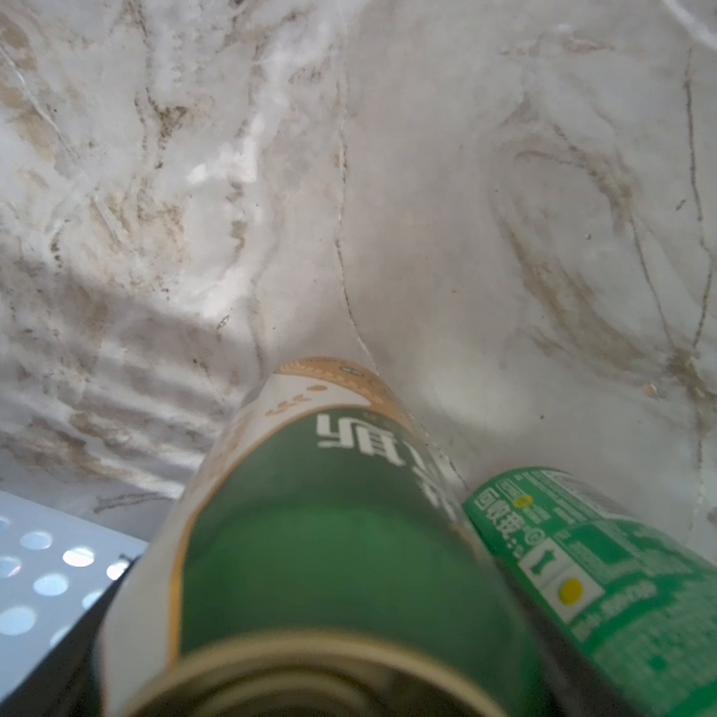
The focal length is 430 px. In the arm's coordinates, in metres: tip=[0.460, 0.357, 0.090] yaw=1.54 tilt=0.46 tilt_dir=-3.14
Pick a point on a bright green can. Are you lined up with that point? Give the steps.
Bright green can: at (636, 607)
Going straight down, the gripper lands at: (322, 477)
Error right in the picture ≈ 0.066 m
Error up in the picture ≈ -0.002 m
Picture right, in the arm's axes = (cos(yaw), sin(yaw)) = (cos(1.54), sin(1.54)) = (0.031, 1.000)
Picture up, in the arm's axes = (-sin(yaw), cos(yaw)) = (-1.000, 0.031)
Move = error right · picture right + error up · picture up = 0.066 · (0.031, 1.000) + (-0.002) · (-1.000, 0.031) = (0.004, 0.066) m
New position = tip + move = (0.460, 0.357) + (0.004, 0.066) = (0.464, 0.423) m
Length of the move = √(0.004² + 0.066²) = 0.066 m
Lined up (within 0.02 m)? 0.066 ≥ 0.02, so no
